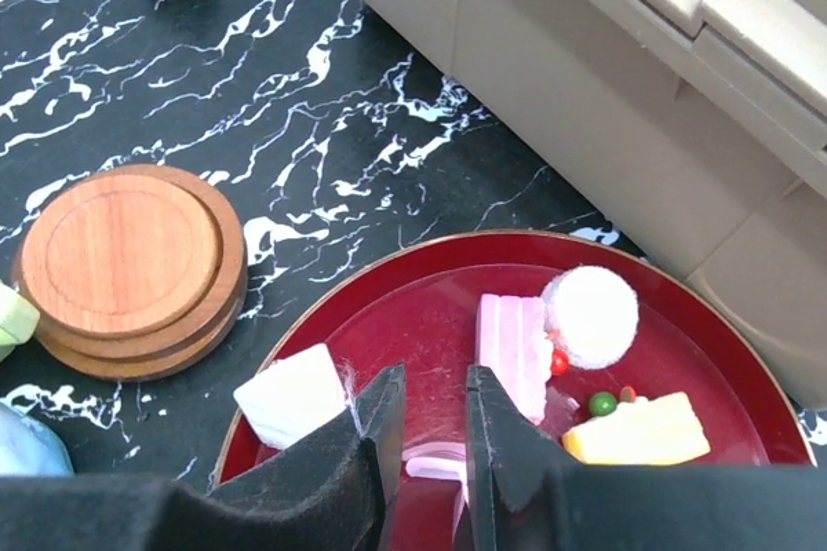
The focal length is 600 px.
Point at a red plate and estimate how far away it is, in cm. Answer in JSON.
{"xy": [396, 317], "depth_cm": 33.8}
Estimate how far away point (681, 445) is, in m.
0.297
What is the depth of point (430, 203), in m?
0.372
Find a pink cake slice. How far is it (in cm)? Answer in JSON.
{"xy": [513, 346], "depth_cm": 30.8}
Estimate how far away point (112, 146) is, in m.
0.366
